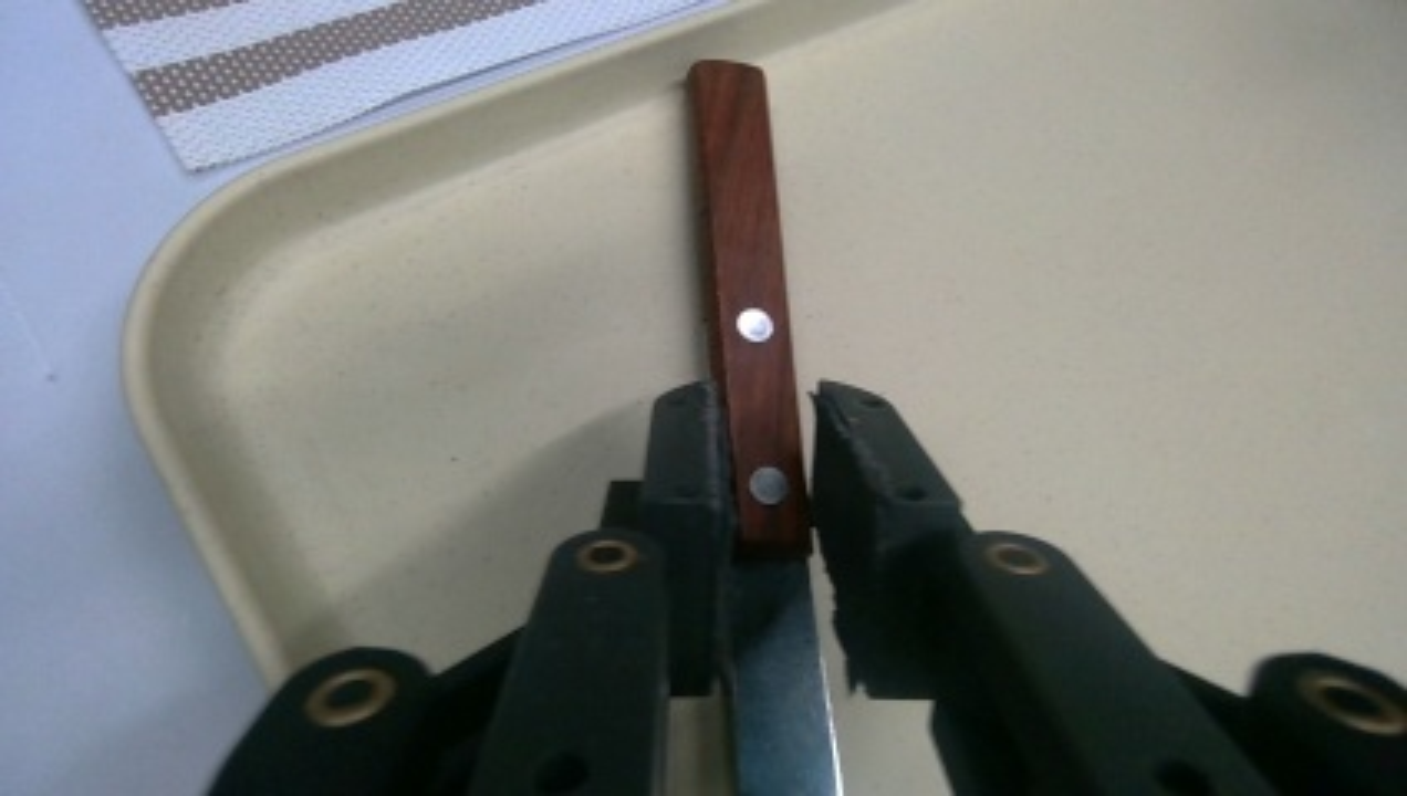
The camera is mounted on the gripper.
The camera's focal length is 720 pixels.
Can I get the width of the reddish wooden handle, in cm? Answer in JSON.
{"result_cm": 1.2}

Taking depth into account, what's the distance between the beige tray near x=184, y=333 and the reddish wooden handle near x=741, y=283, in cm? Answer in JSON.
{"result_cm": 8.1}

